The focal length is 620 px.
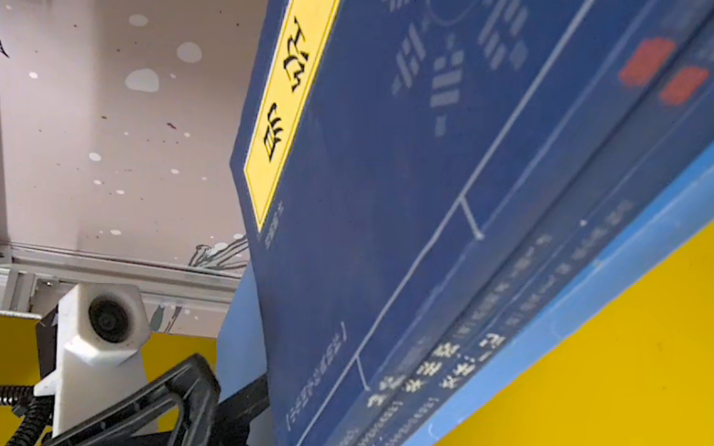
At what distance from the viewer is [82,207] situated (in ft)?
2.507

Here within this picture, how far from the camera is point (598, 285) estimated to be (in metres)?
0.126

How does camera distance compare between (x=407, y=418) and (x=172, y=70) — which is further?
(x=172, y=70)

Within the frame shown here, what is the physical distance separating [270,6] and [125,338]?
15.7cm

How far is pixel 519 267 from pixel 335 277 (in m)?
0.056

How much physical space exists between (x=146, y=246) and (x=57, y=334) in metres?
0.591

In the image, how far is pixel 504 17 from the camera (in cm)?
9.7

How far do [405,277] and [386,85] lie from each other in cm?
3.9

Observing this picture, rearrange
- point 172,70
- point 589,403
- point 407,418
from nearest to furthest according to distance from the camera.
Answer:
point 407,418 < point 589,403 < point 172,70

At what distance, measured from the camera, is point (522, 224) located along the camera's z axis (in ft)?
0.329

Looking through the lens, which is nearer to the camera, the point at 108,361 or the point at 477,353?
the point at 477,353

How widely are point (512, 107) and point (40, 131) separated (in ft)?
2.187

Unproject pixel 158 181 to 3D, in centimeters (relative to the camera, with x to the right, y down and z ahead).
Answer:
(-23.5, -4.4, 73.1)

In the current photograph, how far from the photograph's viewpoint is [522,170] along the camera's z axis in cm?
9.3

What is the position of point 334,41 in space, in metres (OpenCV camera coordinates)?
(-0.006, -0.043, 0.160)

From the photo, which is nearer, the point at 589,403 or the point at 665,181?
the point at 665,181

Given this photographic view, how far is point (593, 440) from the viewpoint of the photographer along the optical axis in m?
0.295

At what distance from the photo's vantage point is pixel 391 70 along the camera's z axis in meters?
0.131

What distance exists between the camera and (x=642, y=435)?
269 millimetres

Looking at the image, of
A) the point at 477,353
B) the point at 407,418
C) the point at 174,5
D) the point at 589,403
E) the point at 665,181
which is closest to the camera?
the point at 665,181

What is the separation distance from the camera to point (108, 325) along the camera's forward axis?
0.276 metres

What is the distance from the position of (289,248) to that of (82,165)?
0.592 m

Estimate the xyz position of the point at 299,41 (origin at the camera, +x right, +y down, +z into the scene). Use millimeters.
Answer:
(-17, -49, 182)
